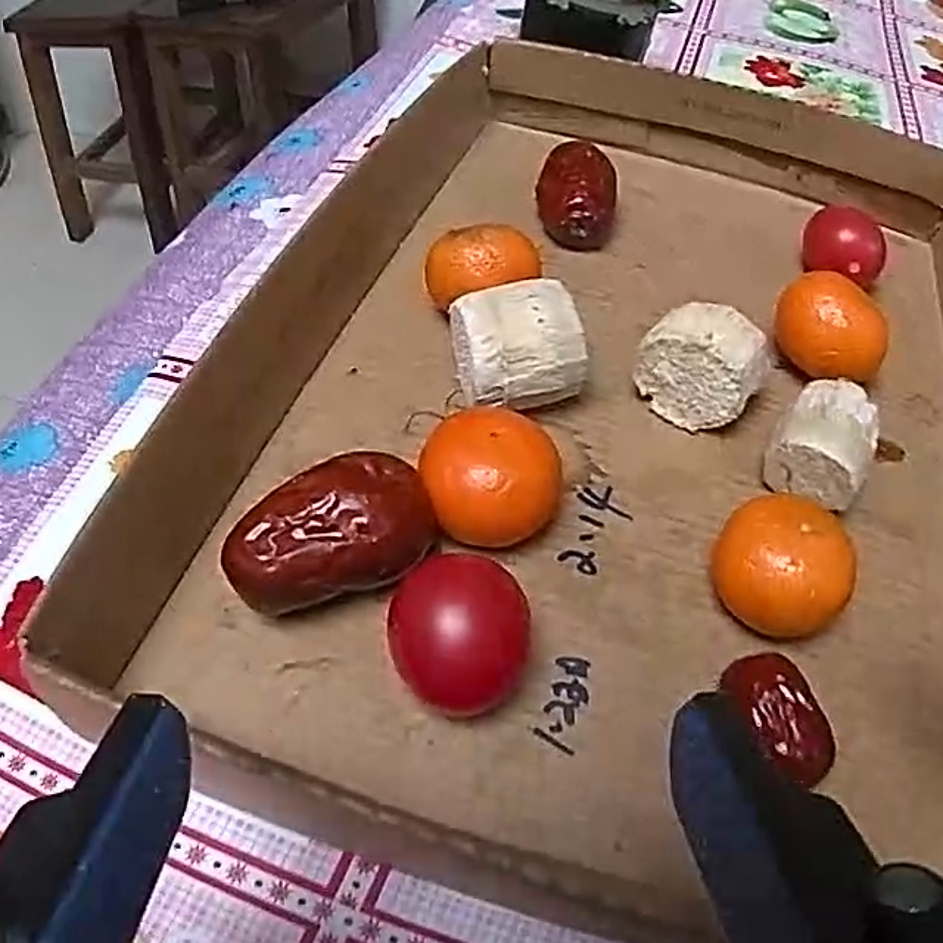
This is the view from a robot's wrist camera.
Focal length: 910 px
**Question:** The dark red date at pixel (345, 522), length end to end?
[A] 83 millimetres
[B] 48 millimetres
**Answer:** [B]

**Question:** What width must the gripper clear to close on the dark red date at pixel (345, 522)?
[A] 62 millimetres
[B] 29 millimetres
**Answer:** [B]

